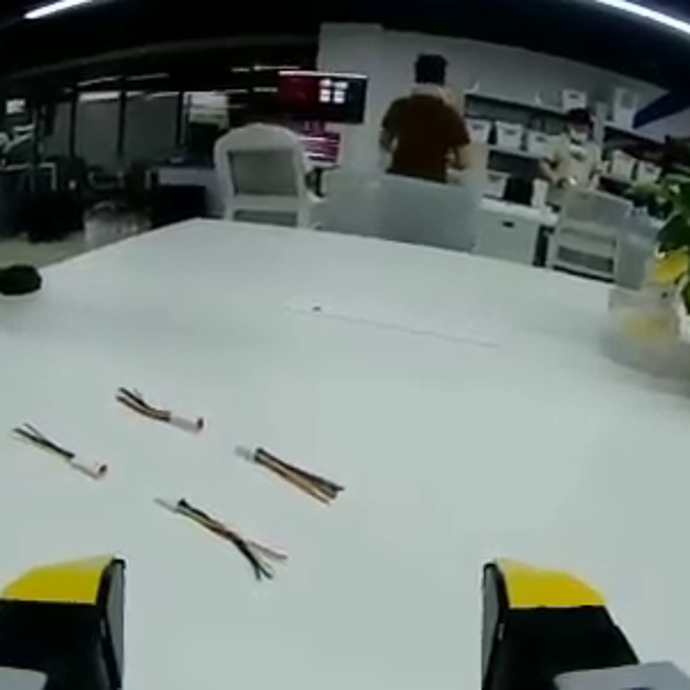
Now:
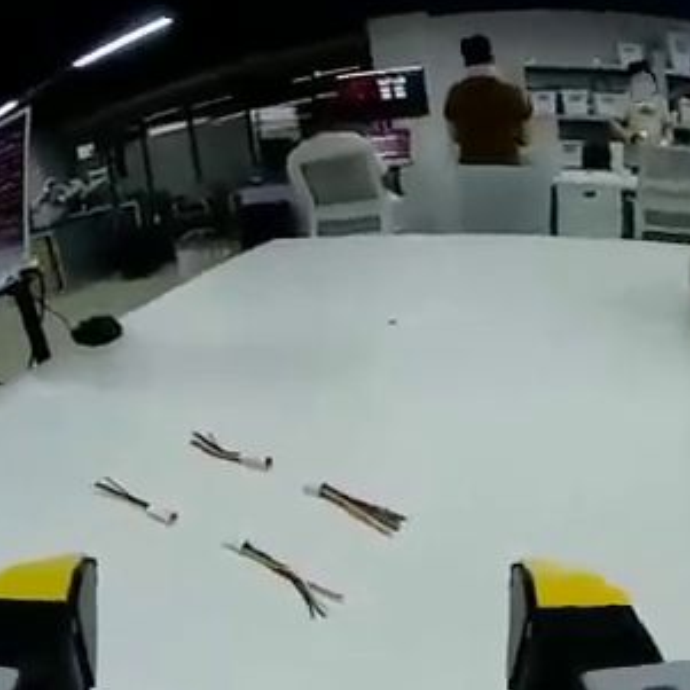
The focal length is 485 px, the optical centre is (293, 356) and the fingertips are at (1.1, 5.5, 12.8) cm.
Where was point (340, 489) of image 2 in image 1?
[276, 455]
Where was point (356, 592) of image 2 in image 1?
[298, 555]
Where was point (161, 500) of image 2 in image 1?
[88, 452]
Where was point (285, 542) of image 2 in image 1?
[221, 502]
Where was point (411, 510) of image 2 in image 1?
[347, 481]
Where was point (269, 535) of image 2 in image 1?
[205, 494]
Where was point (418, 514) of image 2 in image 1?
[354, 486]
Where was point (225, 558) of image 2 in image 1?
[159, 514]
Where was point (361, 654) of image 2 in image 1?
[306, 617]
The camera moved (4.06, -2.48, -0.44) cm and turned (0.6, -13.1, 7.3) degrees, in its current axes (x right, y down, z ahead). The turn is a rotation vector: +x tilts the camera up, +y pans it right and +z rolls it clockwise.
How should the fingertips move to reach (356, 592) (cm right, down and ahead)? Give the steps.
Match in image 1: (298, 555)
Lens distortion: large, but it has little effect on this depth
With the camera's turn undone = (298, 555) rotated by (-0.6, 13.1, -7.3) degrees = (438, 559)
Disparity in x = 438 − 356 = 82 px
Pixels from centre = 438 − 293 = 145 px
Depth = (focal length × move right − pixels from centre × move ahead) ÷ disparity = (485 × 4.06 − 145 × (-0.44)) ÷ 82 = (1969.1 − (-63.8)) ÷ 82 = 2032.9 ÷ 82 = 24.8 cm
Right of the camera ≈ 3.5 cm
Down from the camera ≈ 13.3 cm
From the fingertips = (right, down, depth) − fingertips = (3.5, 13.3, 24.8) − (1.1, 5.5, 12.8) = (2.4, 7.8, 12.0) cm
Would closing now pinch that exact spot? no
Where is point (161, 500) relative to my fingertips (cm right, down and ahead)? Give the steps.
Match in image 1: (88, 452)
Lens distortion: too large to triangulate
Depth ≈ 35.9 cm
Right of the camera ≈ -10.3 cm
Down from the camera ≈ 11.4 cm
From the fingertips = (right, down, depth) − fingertips = (-10.3, 11.4, 35.9) − (1.1, 5.5, 12.8) = (-11.4, 5.9, 23.1) cm
Would closing now pinch that exact spot? no
